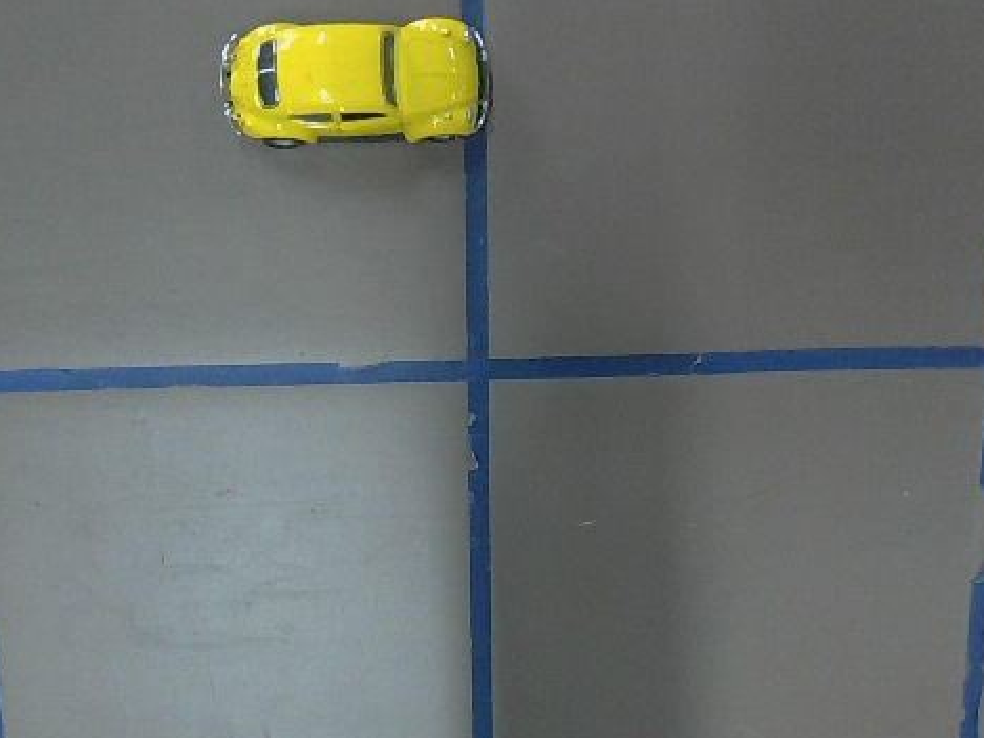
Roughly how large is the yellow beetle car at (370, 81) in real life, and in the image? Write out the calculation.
Real span ≈ 11.5 cm
Edges: (221, 87), (487, 77)
Apparent span = √((487 - 221)² + (87 - 77)²) = 266 px
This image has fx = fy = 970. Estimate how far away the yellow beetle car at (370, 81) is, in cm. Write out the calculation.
Distance from the camera = focal length × real span / apparent span = 970 × 11.5 / 266 = 41.9 cm
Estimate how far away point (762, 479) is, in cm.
46.2
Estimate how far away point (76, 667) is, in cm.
47.9
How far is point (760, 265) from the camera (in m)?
0.445
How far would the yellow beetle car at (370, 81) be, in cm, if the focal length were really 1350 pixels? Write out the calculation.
Distance from the camera = focal length × real span / apparent span = 1350 × 11.5 / 266 = 58.4 cm
